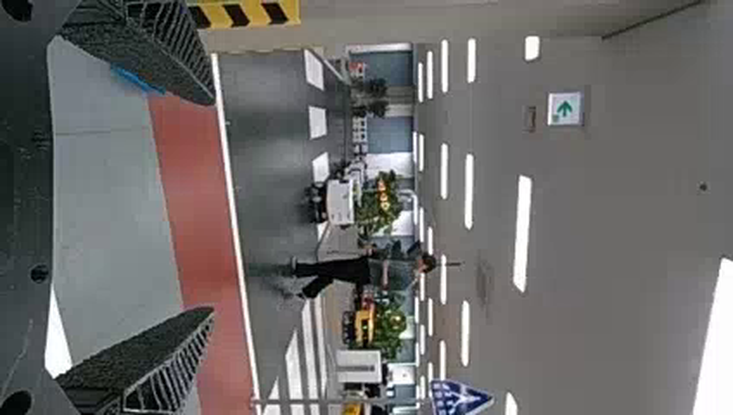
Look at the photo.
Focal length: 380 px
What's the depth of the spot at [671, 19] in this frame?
~1.96 m
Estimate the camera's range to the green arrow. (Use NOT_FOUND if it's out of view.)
~2.73 m
